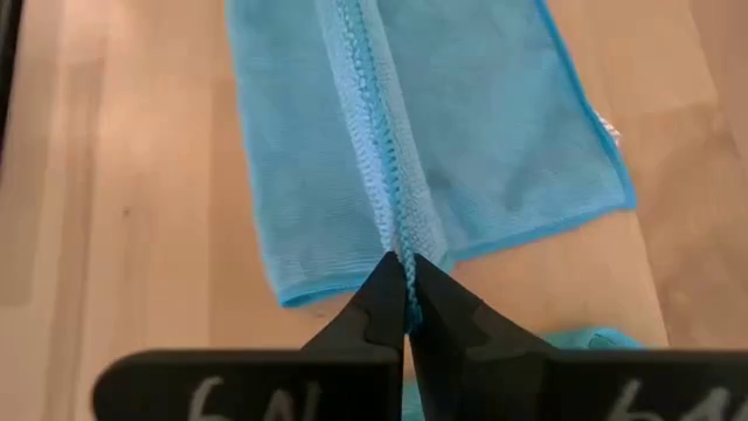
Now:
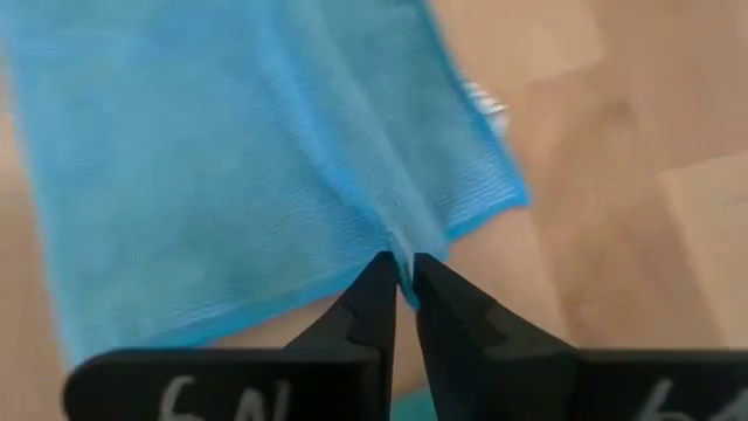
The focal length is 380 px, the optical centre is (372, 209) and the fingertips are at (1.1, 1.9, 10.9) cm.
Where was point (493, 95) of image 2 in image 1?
[612, 121]
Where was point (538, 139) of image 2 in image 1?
[649, 159]
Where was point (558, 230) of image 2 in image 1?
[659, 233]
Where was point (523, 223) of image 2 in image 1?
[630, 224]
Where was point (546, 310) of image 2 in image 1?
[643, 295]
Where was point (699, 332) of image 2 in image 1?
out of view
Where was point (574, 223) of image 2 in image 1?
[674, 228]
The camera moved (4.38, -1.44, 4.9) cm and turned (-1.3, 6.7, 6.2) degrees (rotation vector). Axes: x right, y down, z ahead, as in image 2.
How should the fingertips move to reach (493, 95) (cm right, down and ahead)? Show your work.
Match in image 1: (612, 121)
Lens distortion: small
Corrected for the turn = (612, 121) rotated by (1.3, -6.7, -6.2) degrees = (545, 96)
Parallax in x = 545 - 493 = 52 px
Pixels from centre = 545 - 372 = 173 px
Depth = (focal length × move right - pixels from centre × move ahead) / parallax = (380 × 4.38 - 173 × 4.9) / 52 = (1664.4 - 847.7) / 52 = 816.7 / 52 = 15.7 cm
Right of the camera = (x - centre x) × depth / focal length = (493 - 372) × 15.7 / 380 = 5.0 cm
Down from the camera = (y - centre y) × depth / focal length = (95 - 209) × 15.7 / 380 = -4.7 cm
From the fingertips = (right, down, depth) - fingertips = (5.0, -4.7, 15.7) - (1.1, 1.9, 10.9) = (3.9, -6.6, 4.8) cm
Between the fingers? no
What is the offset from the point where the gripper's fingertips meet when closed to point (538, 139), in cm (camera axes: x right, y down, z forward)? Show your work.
Match in image 1: (649, 159)
Lens distortion: small
Corrected for the turn = (649, 159) rotated by (1.3, -6.7, -6.2) degrees = (580, 129)
Parallax in x = 580 - 538 = 42 px
Pixels from centre = 580 - 372 = 208 px
Depth = (focal length × move right - pixels from centre × move ahead) / parallax = (380 × 4.38 - 208 × 4.9) / 42 = (1664.4 - 1019.2) / 42 = 645.2 / 42 = 15.4 cm
Right of the camera = (x - centre x) × depth / focal length = (538 - 372) × 15.4 / 380 = 6.7 cm
Down from the camera = (y - centre y) × depth / focal length = (139 - 209) × 15.4 / 380 = -2.8 cm
From the fingertips = (right, down, depth) - fingertips = (6.7, -2.8, 15.4) - (1.1, 1.9, 10.9) = (5.6, -4.7, 4.5) cm
Between the fingers? no
